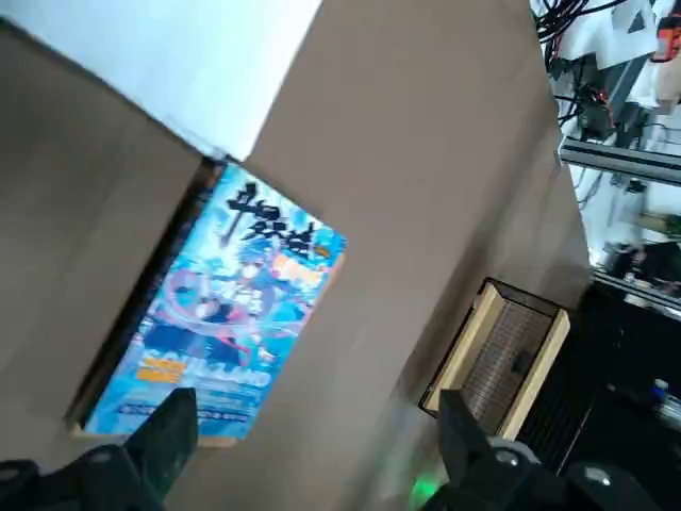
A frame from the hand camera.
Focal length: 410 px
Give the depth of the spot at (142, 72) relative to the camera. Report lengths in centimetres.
About 25.5 cm
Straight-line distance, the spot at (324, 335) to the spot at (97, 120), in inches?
About 13.0 in
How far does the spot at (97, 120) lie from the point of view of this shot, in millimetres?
About 247 mm
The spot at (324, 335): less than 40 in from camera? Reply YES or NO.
YES
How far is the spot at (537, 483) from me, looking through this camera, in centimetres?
About 9.1 cm
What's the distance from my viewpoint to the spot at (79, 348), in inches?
About 11.3 in
